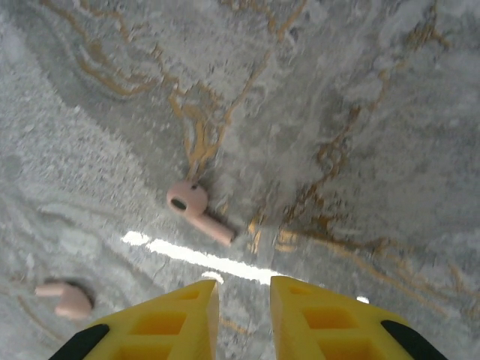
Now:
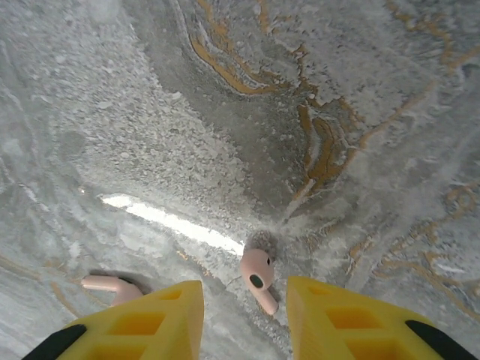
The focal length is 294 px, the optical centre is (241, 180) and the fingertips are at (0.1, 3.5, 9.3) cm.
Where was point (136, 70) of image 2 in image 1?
[45, 95]
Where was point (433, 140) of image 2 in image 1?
[287, 103]
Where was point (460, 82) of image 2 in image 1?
[292, 45]
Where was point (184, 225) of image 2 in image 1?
[106, 224]
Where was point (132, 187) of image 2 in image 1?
[61, 195]
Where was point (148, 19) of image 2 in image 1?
[45, 52]
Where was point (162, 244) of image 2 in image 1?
[93, 244]
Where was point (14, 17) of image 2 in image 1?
out of view
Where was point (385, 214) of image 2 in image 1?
[267, 183]
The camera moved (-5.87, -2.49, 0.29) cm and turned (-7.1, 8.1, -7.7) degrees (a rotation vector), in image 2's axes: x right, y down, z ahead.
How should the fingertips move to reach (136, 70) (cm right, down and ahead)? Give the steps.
Match in image 1: (45, 95)
Lens distortion: small
With the camera's turn undone = (45, 95) rotated by (7.1, -8.1, 7.7) degrees = (-16, 7)
Disparity in x = -16 - 136 = -152 px
Pixels from centre = -16 - 241 = -257 px
Depth = (focal length * move right - pixels from centre * move ahead) / disparity = (294 * (-5.87) - (-257) * 0.29) / (-152) = (-1725.78 - (-74.53)) / (-152) = -1651.25 / (-152) = 10.9 cm
Right of the camera = (x - centre x) * depth / focal length = (136 - 241) * 10.9 / 294 = -3.9 cm
Down from the camera = (y - centre y) * depth / focal length = (70 - 180) * 10.9 / 294 = -4.1 cm
Offset = (right, down, depth) - fingertips = (-3.9, -4.1, 10.9) - (0.1, 3.5, 9.3) = (-4.0, -7.6, 1.6) cm
If I closed now, would that point be between the fingertips? no
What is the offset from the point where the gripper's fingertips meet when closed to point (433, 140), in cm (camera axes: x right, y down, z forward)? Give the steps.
Match in image 1: (287, 103)
Lens distortion: small
With the camera's turn undone = (287, 103) rotated by (7.1, -8.1, 7.7) degrees = (259, 68)
Disparity in x = 259 - 433 = -174 px
Pixels from centre = 259 - 241 = 18 px
Depth = (focal length * move right - pixels from centre * move ahead) / disparity = (294 * (-5.87) - 18 * 0.29) / (-174) = (-1725.78 - 5.22) / (-174) = -1731 / (-174) = 9.9 cm
Right of the camera = (x - centre x) * depth / focal length = (433 - 241) * 9.9 / 294 = 6.5 cm
Down from the camera = (y - centre y) * depth / focal length = (140 - 180) * 9.9 / 294 = -1.3 cm
Offset = (right, down, depth) - fingertips = (6.5, -1.3, 9.9) - (0.1, 3.5, 9.3) = (6.4, -4.8, 0.6) cm
If I closed now, would that point be between the fingertips? no
